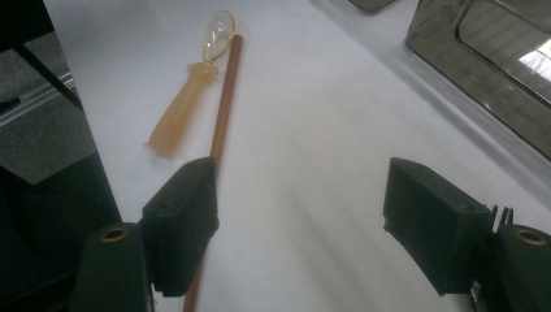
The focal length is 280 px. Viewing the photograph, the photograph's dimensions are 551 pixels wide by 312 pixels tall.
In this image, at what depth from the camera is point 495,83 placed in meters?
0.17

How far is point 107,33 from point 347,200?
25.8 centimetres

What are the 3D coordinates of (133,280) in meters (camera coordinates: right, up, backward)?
(-0.027, -0.023, -0.053)

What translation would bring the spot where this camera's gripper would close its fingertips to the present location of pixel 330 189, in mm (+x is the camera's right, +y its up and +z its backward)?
(26, -14, -66)

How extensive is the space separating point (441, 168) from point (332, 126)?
2.87 inches

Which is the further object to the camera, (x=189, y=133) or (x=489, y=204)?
(x=189, y=133)

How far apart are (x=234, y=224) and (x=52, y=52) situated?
1.40m

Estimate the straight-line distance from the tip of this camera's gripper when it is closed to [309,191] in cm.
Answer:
6.9

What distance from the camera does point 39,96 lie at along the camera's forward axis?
1.06 meters

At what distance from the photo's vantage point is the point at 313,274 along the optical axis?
0.16 meters

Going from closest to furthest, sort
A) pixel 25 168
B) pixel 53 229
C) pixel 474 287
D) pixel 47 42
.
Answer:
pixel 474 287 → pixel 53 229 → pixel 25 168 → pixel 47 42

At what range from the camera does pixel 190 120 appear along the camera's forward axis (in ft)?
0.69

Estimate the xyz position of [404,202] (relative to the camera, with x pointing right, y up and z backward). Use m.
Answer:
(0.041, -0.015, -0.089)

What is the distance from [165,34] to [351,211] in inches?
8.50

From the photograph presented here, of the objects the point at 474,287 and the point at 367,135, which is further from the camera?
the point at 367,135

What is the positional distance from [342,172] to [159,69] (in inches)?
6.69

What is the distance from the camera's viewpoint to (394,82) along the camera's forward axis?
205 mm

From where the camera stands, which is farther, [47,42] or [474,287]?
[47,42]

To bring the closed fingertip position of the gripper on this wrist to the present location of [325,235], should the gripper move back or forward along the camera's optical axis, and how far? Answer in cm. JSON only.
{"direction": "forward", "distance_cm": 5.4}

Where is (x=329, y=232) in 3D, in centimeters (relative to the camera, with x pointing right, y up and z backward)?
(3.2, -4.5, -16.7)

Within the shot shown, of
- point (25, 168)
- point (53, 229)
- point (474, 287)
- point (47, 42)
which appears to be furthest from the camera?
point (47, 42)

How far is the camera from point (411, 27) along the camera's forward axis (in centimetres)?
20.1

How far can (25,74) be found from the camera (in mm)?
1115

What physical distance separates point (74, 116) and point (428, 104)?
3.847ft

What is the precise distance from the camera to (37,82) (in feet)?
3.59

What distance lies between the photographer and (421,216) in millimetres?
81

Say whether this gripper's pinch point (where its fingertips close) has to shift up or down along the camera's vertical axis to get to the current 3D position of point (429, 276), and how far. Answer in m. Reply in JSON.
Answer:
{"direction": "down", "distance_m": 0.027}
